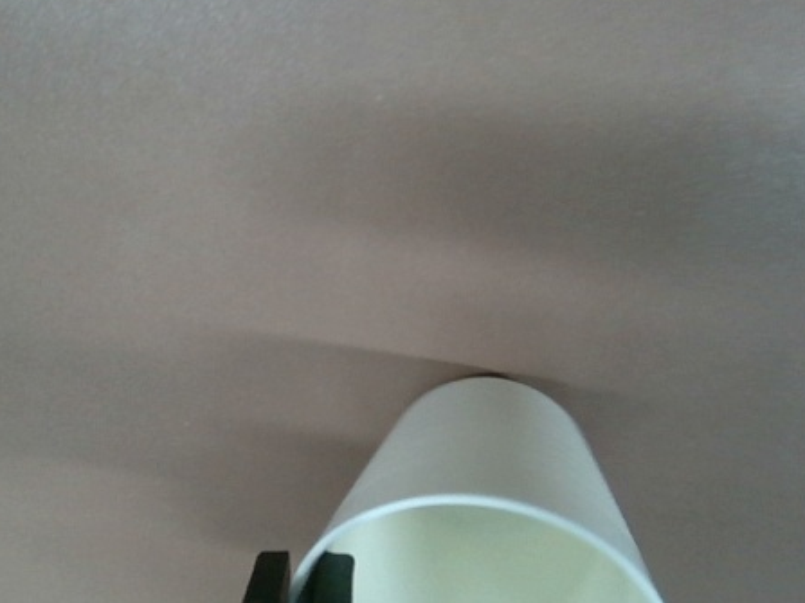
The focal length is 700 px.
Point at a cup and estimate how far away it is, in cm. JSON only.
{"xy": [481, 526], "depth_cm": 21.7}
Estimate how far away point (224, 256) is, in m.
0.198
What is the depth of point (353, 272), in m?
0.197
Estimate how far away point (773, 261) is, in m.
0.185
